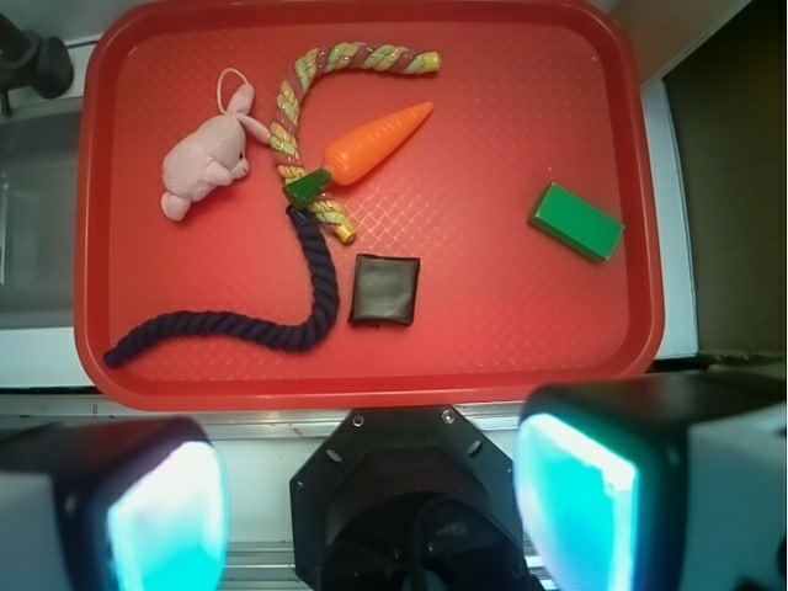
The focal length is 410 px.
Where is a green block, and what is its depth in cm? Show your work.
Pixel: (562, 216)
Endpoints: (540, 201), (615, 246)
Span in the image = √((615 - 540)² + (246 - 201)²) = 87 px
Physical span ≈ 6.7 cm
Depth = focal length × physical span / span in the image = 410 × 6.7 / 87 = 31.6 cm
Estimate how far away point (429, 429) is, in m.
0.288
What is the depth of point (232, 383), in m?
0.299
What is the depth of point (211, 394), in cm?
28.7
